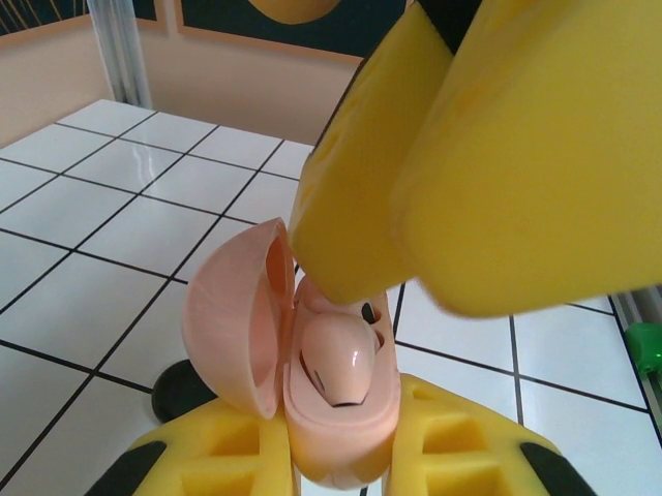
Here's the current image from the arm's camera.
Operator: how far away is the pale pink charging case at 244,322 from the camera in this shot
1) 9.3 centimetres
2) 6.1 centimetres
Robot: 2) 6.1 centimetres
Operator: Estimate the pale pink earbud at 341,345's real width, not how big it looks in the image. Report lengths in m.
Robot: 0.012 metres
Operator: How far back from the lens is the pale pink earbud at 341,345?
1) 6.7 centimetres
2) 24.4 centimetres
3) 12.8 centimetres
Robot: 1) 6.7 centimetres
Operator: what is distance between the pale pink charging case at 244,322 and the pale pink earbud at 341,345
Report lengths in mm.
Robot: 16 millimetres
